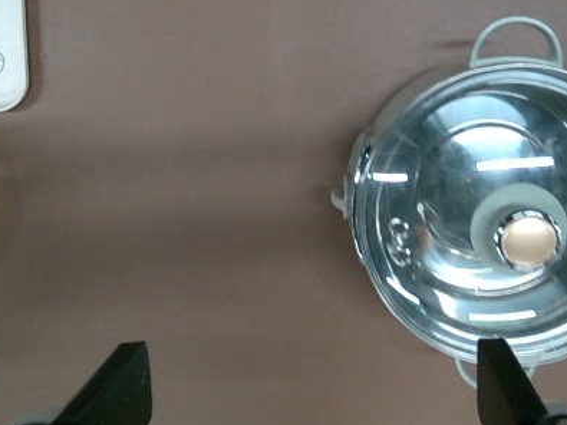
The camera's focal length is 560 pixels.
### Is the shiny steel pot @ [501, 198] further left than the gripper is? Yes or no?
No

### What is the remaining forward travel for the fingers to reach the shiny steel pot?
23.7 centimeters

